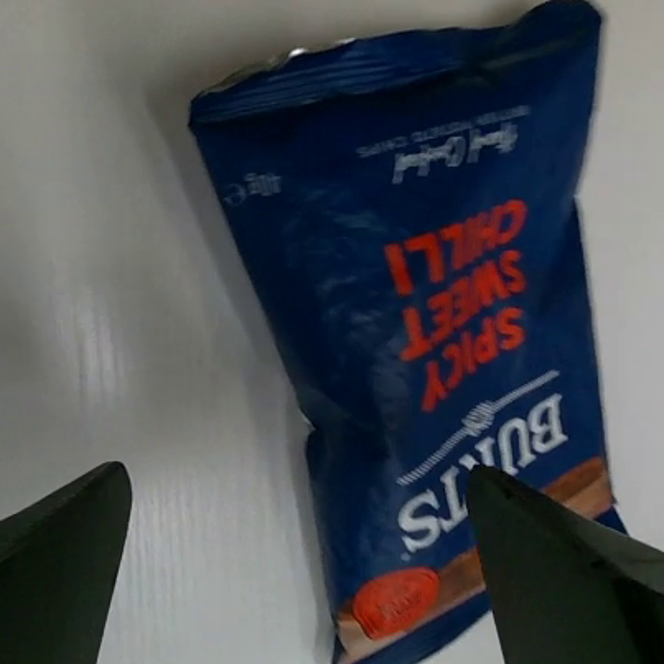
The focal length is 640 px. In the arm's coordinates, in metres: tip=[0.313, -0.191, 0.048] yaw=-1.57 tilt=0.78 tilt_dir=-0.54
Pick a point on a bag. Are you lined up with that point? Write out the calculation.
Bag: pixel (394, 173)
Going straight down, the gripper lands at: (232, 436)
Gap right in the picture ≈ 0.033 m
Gap up in the picture ≈ 0.073 m
Picture right, in the arm's axes = (cos(yaw), sin(yaw)) = (cos(-1.57), sin(-1.57)) = (0.001, -1.000)
Picture up, in the arm's axes = (-sin(yaw), cos(yaw)) = (1.000, 0.001)
Move = gap right · picture right + gap up · picture up = 0.033 · (0.001, -1.000) + 0.073 · (1.000, 0.001) = (0.073, -0.033) m
Target = tip + move = (0.313, -0.191) + (0.073, -0.033) = (0.386, -0.224) m
Length of the move = √(0.073² + (-0.033)²) = 0.080 m
Lined up (within 0.02 m)? 0.080 ≥ 0.02, so no
